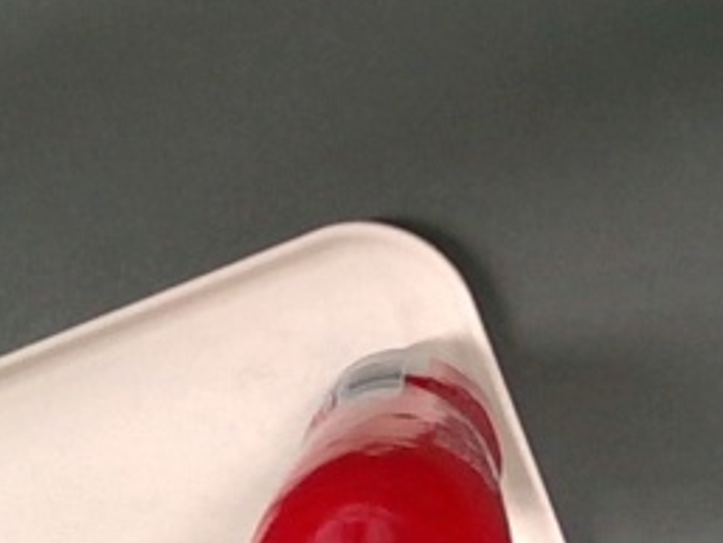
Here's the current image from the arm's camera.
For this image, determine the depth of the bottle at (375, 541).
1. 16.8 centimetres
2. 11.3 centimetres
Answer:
1.
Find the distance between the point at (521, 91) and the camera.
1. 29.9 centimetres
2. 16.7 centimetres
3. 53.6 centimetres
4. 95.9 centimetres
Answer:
1.
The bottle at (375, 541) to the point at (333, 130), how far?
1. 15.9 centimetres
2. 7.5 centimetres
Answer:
1.
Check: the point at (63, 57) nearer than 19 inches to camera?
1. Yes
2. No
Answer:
1.
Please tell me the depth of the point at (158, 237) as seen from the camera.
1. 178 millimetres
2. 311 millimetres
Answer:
2.
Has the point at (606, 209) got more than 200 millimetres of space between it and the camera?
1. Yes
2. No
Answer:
1.
